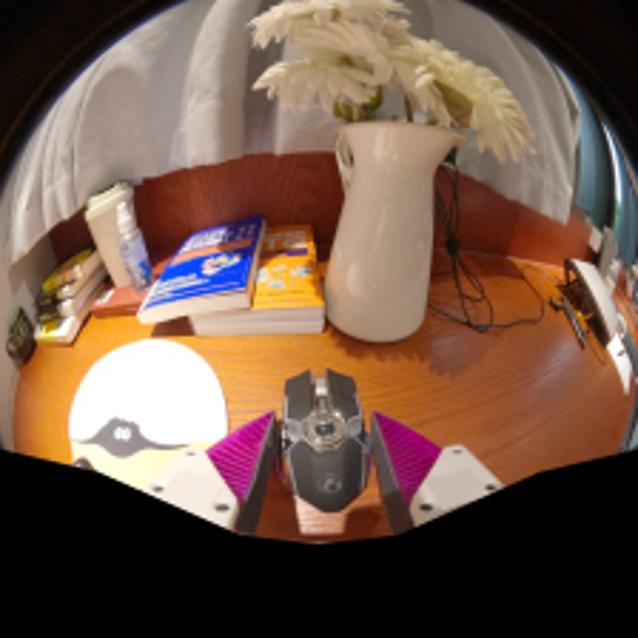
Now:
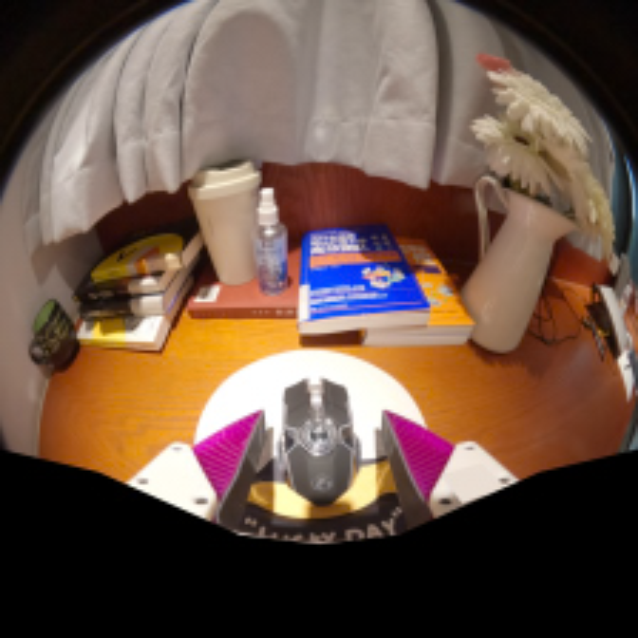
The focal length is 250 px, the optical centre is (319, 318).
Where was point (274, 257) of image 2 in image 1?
[132, 259]
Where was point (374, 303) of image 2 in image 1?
[194, 289]
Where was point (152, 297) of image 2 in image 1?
[67, 301]
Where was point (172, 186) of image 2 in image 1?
[65, 215]
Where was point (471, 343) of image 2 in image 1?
[333, 330]
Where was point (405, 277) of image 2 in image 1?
[240, 261]
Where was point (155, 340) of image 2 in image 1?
[67, 334]
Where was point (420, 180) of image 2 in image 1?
[211, 157]
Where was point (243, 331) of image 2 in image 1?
[119, 326]
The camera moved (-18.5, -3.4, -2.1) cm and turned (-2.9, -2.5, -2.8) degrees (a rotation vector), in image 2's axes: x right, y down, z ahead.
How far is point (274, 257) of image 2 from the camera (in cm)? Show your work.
Same point in image 1: (132, 259)
Lens distortion: too large to triangulate
Depth: about 28.8 cm
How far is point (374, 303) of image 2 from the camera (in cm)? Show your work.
Same point in image 1: (194, 289)
Lens distortion: too large to triangulate
Depth: about 27.1 cm
